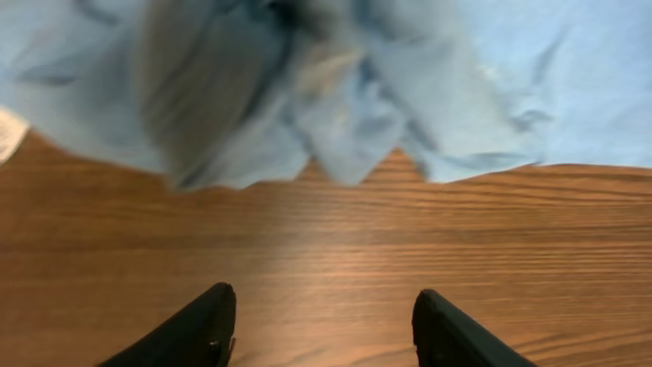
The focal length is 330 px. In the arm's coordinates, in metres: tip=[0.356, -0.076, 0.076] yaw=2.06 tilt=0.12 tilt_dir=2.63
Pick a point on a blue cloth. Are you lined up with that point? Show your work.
Blue cloth: pixel (494, 85)
Going straight down, the gripper lands at: (308, 187)
Offset right in the picture ≈ 0.085 m
Offset up in the picture ≈ 0.052 m
Picture right, in the arm's axes = (cos(yaw), sin(yaw)) = (cos(2.06), sin(2.06)) = (-0.470, 0.883)
Picture up, in the arm's axes = (-sin(yaw), cos(yaw)) = (-0.883, -0.470)
Move = offset right · picture right + offset up · picture up = 0.085 · (-0.470, 0.883) + 0.052 · (-0.883, -0.470) = (-0.086, 0.051) m
Goal = tip + move = (0.356, -0.076) + (-0.086, 0.051) = (0.270, -0.025) m
Length of the move = √((-0.086)² + 0.051²) = 0.100 m
Lined up (within 0.02 m)? 0.100 ≥ 0.02, so no
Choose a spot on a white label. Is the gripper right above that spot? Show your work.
White label: pixel (14, 126)
Going straight down, the gripper lands at: (308, 187)
Offset right in the picture ≈ -0.131 m
Offset up in the picture ≈ 0.033 m
Picture right, in the arm's axes = (cos(yaw), sin(yaw)) = (cos(2.06), sin(2.06)) = (-0.470, 0.883)
Picture up, in the arm's axes = (-sin(yaw), cos(yaw)) = (-0.883, -0.470)
Move = offset right · picture right + offset up · picture up = -0.131 · (-0.470, 0.883) + 0.033 · (-0.883, -0.470) = (0.032, -0.131) m
Goal = tip + move = (0.356, -0.076) + (0.032, -0.131) = (0.388, -0.207) m
Length of the move = √(0.032² + (-0.131)²) = 0.135 m
Lined up (within 0.02 m)? 0.135 ≥ 0.02, so no
